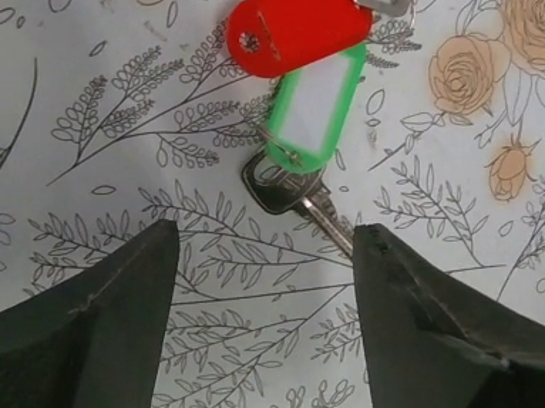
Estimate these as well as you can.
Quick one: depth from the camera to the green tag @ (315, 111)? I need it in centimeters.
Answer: ~16.0 centimeters.
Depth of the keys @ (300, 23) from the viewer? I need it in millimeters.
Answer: ~150 millimeters.
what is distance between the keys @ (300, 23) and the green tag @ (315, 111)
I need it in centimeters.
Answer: ~2.5 centimeters.
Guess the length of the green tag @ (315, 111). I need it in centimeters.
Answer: ~3.4 centimeters.
